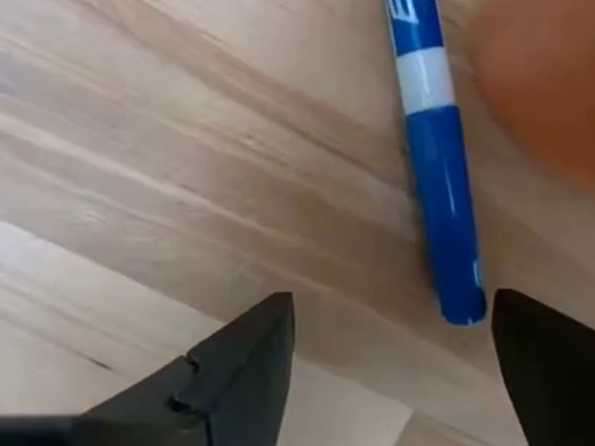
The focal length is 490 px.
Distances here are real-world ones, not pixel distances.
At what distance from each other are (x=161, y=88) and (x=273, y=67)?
25 mm

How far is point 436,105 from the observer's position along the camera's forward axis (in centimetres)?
10.0

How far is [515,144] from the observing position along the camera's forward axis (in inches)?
4.48

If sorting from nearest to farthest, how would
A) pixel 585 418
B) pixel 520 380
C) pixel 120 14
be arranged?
1. pixel 585 418
2. pixel 520 380
3. pixel 120 14

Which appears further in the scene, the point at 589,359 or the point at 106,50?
the point at 106,50

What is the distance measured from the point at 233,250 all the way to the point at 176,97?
3.6 cm

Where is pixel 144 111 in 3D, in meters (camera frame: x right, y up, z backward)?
(-0.033, 0.024, -0.110)

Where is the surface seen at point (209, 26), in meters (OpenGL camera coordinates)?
(-0.019, 0.043, -0.109)

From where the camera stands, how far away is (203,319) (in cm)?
11.4

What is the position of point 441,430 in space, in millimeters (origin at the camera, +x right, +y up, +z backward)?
(36, -52, -119)

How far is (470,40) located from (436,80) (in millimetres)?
20

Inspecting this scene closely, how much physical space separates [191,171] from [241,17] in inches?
1.40

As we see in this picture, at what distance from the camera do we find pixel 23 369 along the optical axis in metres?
0.113

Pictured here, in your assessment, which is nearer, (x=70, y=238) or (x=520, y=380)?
(x=520, y=380)

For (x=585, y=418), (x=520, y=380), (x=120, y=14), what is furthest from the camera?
(x=120, y=14)

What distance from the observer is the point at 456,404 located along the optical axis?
0.118 metres

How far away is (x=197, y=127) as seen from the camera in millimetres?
111

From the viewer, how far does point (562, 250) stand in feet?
0.382

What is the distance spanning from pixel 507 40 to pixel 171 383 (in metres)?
0.086

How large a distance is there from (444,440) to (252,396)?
0.218 ft

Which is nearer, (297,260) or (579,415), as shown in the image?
(579,415)

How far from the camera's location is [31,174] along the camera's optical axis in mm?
110

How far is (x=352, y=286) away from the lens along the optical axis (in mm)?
115
